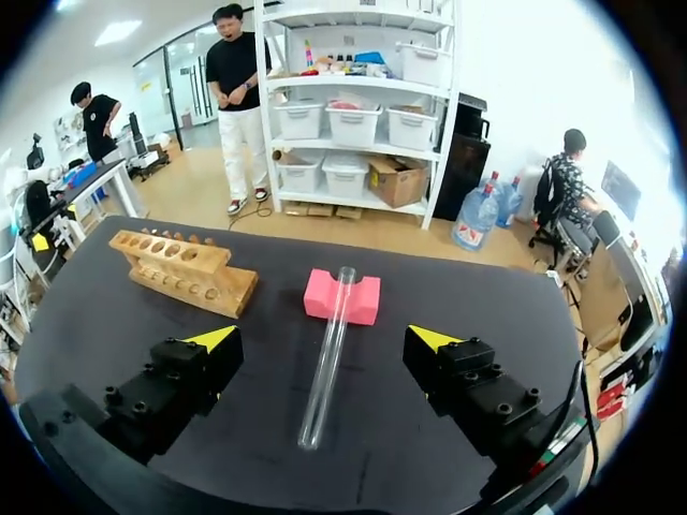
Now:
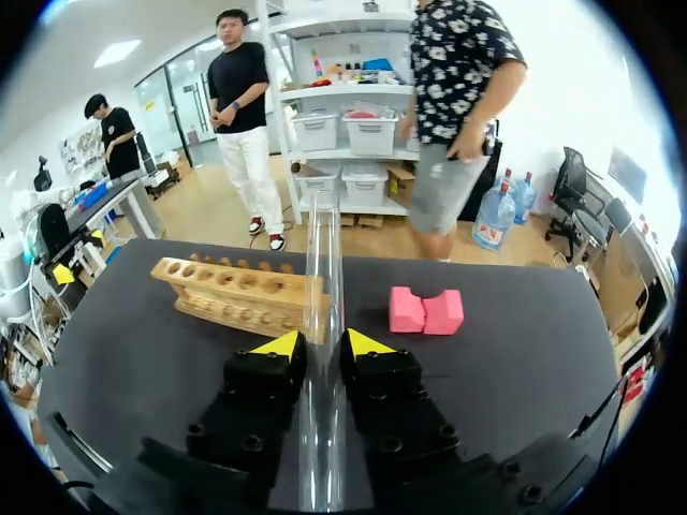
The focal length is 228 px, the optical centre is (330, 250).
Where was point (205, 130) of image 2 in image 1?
[199, 113]
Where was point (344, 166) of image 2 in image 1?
[326, 157]
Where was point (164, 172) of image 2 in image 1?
[154, 153]
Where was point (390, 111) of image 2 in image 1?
[374, 103]
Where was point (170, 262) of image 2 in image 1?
[124, 233]
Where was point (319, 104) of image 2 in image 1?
[307, 93]
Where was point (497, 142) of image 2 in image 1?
[485, 143]
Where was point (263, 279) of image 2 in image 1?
[184, 249]
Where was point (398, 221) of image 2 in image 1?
[377, 215]
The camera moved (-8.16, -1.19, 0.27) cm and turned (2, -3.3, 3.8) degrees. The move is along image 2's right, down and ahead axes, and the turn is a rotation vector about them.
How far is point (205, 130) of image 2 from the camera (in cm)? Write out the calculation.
Same point in image 1: (199, 113)
Lens distortion: too large to triangulate
Depth by eye ≈ 368.0 cm
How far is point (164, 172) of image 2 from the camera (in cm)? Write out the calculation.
Same point in image 1: (154, 153)
Lens distortion: too large to triangulate
Depth by eye ≈ 279.1 cm
